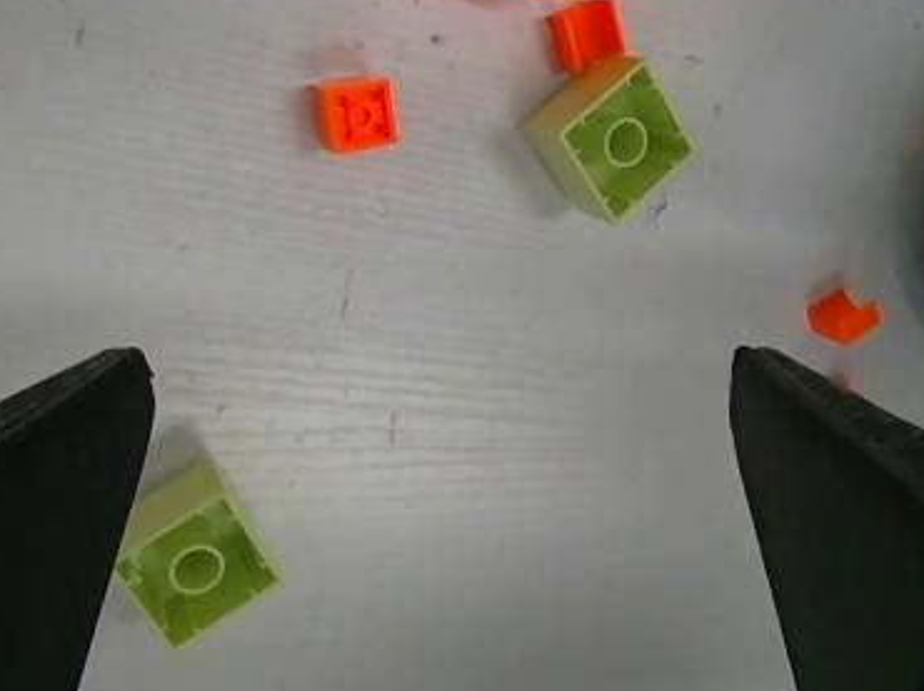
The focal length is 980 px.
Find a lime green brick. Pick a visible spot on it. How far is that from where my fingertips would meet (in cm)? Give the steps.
Where the fingertips would meet: at (433, 370), depth ≈ 14.9 cm
Lime green brick: at (610, 138), depth ≈ 25.3 cm
Forward = object depth - fingertip depth = 25.3 - 14.9 = 10.4 cm
Right of the fingertips ≈ 4.2 cm
Down from the fingertips ≈ -4.9 cm
Straight-line distance = √(forward² + right² + down²) = √(10.4² + 4.2² + (-4.9)²) = 12.2 cm
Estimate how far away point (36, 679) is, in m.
0.11
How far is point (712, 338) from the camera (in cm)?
31.3
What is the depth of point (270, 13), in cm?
23.0
